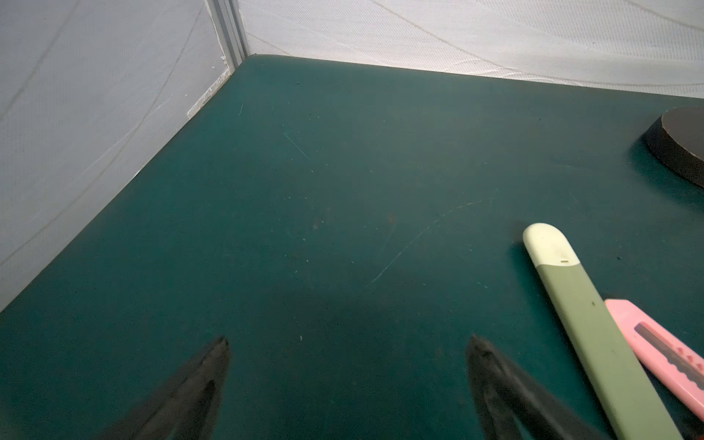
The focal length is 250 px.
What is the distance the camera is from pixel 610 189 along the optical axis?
0.724 feet

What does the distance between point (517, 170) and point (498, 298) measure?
134mm

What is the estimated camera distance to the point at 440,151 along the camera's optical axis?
256 millimetres

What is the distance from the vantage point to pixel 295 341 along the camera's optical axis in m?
0.152

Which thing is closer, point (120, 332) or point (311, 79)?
point (120, 332)

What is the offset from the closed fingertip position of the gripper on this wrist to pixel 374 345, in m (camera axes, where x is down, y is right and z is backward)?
(0.024, 0.016, -0.055)

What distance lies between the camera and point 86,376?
14.4cm

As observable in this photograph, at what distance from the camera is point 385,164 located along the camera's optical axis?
0.803 feet

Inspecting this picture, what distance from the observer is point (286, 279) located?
0.579 feet

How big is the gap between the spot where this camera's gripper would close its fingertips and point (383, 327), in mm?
67

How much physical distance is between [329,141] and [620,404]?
0.270 metres

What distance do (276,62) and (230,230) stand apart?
1.001 ft

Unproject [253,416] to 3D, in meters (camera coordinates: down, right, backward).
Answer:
(0.100, -0.051, -0.131)

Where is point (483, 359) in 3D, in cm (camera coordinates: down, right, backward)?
(4.9, 4.9, -8.9)

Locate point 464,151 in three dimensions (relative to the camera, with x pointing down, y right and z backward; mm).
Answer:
(-62, 120, -256)

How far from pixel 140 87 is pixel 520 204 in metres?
0.418

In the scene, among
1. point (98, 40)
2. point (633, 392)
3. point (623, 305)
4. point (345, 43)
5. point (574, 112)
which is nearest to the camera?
point (633, 392)

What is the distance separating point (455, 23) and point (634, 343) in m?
0.374

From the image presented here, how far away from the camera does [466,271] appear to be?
0.177 m

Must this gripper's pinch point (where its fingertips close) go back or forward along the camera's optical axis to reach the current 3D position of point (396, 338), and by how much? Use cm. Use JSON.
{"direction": "forward", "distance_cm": 5.7}

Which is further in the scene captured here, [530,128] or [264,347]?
[530,128]

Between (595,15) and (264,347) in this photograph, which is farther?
(595,15)

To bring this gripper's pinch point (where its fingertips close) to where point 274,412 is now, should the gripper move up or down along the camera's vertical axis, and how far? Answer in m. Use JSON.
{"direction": "down", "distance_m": 0.049}

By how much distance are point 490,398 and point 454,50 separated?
412 millimetres

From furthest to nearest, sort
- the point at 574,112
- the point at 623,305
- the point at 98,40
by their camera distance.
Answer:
the point at 574,112, the point at 98,40, the point at 623,305

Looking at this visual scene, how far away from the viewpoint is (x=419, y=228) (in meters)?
0.199

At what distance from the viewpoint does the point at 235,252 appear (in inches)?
7.49
